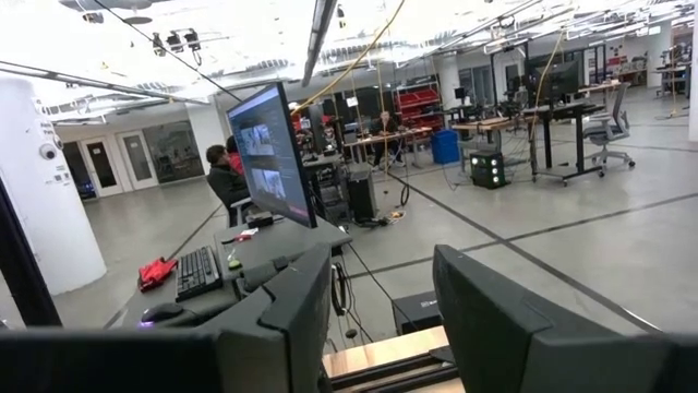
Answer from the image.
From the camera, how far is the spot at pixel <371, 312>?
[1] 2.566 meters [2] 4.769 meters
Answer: [1] 2.566 meters
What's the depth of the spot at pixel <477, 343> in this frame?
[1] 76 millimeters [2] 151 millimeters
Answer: [1] 76 millimeters
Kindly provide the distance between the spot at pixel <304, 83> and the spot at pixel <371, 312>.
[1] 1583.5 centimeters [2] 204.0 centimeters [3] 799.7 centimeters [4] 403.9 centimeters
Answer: [4] 403.9 centimeters
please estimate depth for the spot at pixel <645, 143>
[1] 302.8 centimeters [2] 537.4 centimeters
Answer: [2] 537.4 centimeters
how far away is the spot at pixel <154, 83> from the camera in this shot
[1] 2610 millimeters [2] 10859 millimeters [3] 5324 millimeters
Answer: [3] 5324 millimeters
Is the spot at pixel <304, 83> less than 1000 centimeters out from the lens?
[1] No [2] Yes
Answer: [2] Yes
